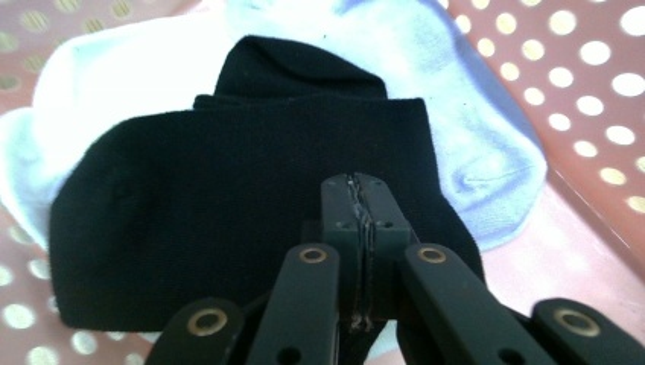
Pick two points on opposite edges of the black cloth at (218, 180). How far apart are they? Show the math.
True size ≈ 13.9 cm
Edge pixels: (53, 207), (433, 146)
Size in the image = √((433 - 53)² + (207 - 146)²) = 385 px
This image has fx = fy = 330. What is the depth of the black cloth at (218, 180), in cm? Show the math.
Depth = focal length × true size / size in the image = 330 × 13.9 / 385 = 11.9 cm
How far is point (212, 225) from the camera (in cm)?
12.1
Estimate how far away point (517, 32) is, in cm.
13.0
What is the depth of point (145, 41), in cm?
16.6
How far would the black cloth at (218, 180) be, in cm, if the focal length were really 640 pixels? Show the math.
Depth = focal length × true size / size in the image = 640 × 13.9 / 385 = 23.1 cm
